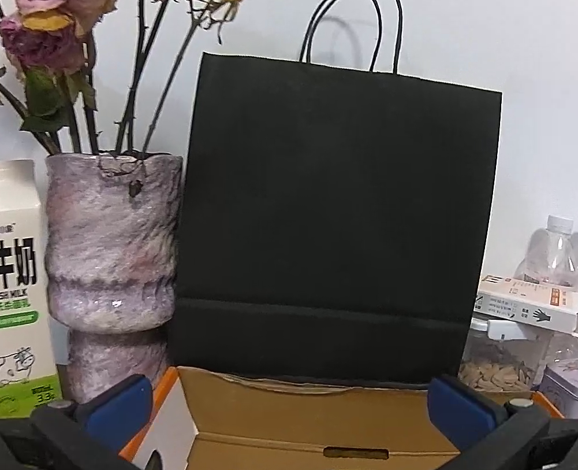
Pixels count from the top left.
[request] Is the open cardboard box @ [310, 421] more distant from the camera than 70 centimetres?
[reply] no
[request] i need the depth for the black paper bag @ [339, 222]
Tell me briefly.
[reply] From the viewpoint of this photo, the black paper bag @ [339, 222] is 33.8 centimetres away.
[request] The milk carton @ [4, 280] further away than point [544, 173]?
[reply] no
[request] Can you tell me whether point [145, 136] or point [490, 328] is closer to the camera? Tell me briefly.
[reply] For point [145, 136] versus point [490, 328], closer to the camera is point [490, 328].
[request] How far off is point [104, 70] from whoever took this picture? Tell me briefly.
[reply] Seen from the camera, point [104, 70] lies at a depth of 41.4 centimetres.
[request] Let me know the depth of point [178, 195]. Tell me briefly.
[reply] Point [178, 195] has a depth from the camera of 35.3 centimetres.
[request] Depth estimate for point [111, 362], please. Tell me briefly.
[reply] From the viewpoint of this photo, point [111, 362] is 34.8 centimetres away.
